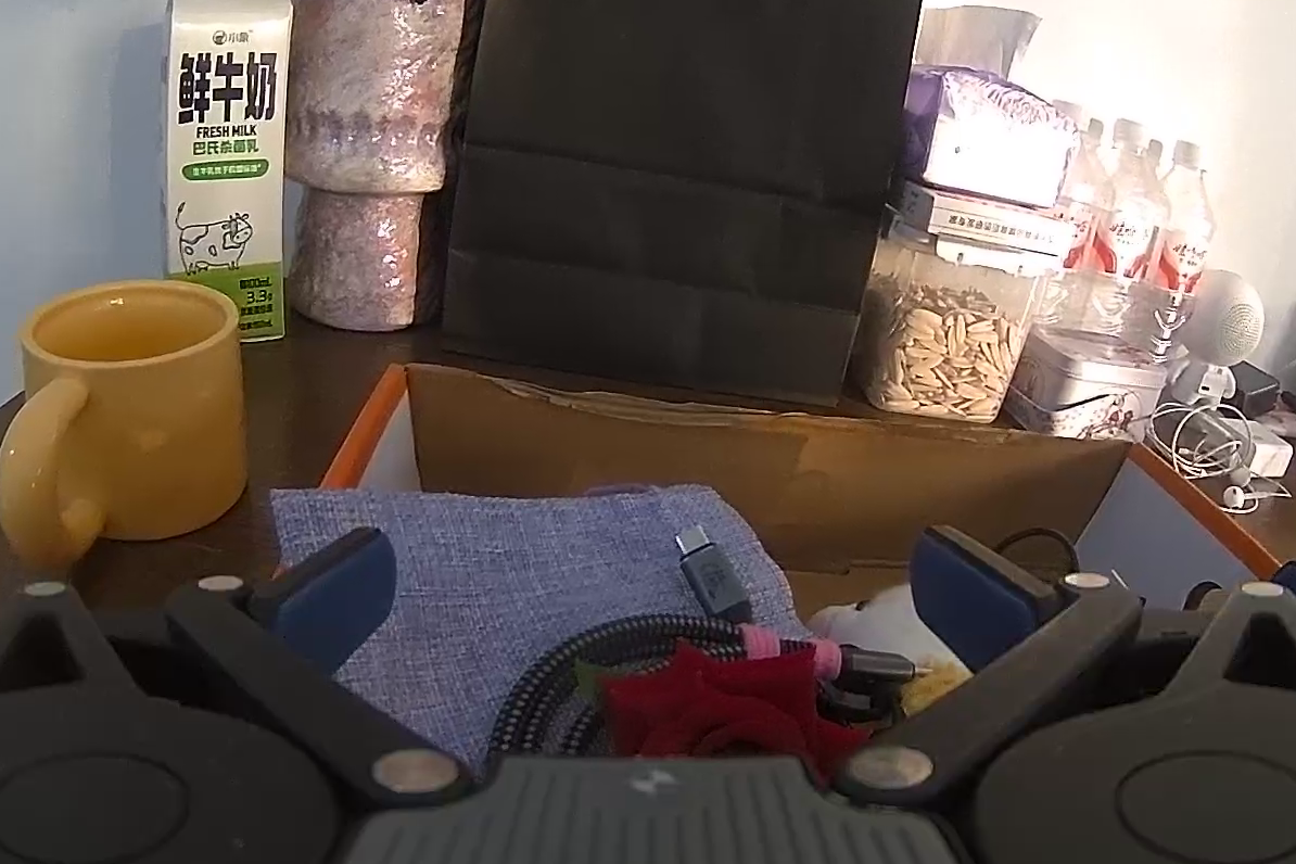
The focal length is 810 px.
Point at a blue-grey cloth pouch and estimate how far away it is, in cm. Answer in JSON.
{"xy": [509, 567], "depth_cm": 19.7}
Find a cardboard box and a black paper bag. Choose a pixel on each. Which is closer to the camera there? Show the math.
Cardboard box: pixel (770, 469), depth ~ 31.2 cm
Black paper bag: pixel (694, 100), depth ~ 45.4 cm
Depths: 31.2 < 45.4
Answer: cardboard box
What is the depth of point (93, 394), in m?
0.231
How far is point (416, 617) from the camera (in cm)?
17.3
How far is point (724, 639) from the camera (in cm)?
18.9
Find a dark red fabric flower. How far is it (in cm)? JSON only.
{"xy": [715, 708], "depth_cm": 14.9}
